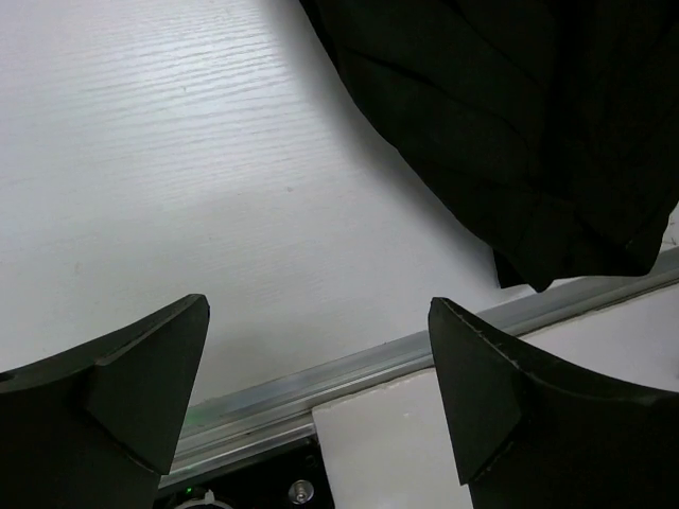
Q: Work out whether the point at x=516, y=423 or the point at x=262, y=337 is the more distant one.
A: The point at x=262, y=337
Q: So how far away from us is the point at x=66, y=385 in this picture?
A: Approximately 7.3 cm
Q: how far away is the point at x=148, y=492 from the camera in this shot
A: Approximately 10.5 cm
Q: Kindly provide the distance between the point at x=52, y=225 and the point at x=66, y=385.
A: Approximately 22.7 cm
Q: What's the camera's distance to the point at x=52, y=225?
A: Approximately 25.7 cm
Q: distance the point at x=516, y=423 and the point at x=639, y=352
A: Approximately 40.3 cm
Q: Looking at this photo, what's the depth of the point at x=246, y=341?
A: Approximately 29.9 cm
